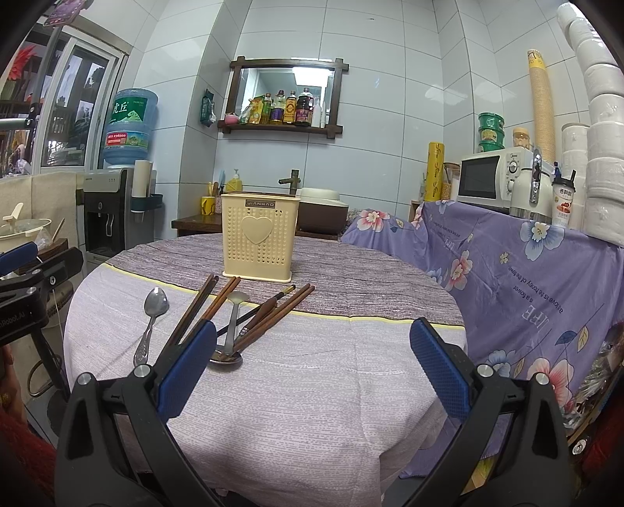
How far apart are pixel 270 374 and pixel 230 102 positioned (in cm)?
160.4

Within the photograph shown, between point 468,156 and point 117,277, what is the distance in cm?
137.7

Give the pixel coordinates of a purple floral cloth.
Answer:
(527, 273)

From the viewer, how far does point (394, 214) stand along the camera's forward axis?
57.57 inches

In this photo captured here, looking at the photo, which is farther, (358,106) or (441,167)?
(358,106)

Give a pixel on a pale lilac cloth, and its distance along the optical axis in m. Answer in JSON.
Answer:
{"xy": [312, 390], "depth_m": 0.192}

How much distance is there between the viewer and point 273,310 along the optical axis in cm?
33.5

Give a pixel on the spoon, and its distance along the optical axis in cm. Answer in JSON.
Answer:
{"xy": [149, 322], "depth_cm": 24.8}

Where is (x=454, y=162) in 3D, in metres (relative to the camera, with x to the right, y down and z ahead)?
(0.866, -0.549, 1.207)

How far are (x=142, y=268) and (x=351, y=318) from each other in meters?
0.42

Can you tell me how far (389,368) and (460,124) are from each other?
1.49 metres

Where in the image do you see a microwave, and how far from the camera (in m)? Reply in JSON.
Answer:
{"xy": [491, 179], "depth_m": 0.756}

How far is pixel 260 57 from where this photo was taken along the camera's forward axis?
1215mm

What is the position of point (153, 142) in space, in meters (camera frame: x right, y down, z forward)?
(-0.854, -0.583, 0.976)

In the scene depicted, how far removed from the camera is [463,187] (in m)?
0.99

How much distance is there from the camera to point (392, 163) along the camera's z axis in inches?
54.42

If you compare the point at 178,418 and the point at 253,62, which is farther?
the point at 253,62

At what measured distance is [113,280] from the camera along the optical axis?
1.098 feet

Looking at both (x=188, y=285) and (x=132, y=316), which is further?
(x=188, y=285)

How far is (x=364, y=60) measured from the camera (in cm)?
120.6

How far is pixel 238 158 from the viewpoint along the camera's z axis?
54.84 inches
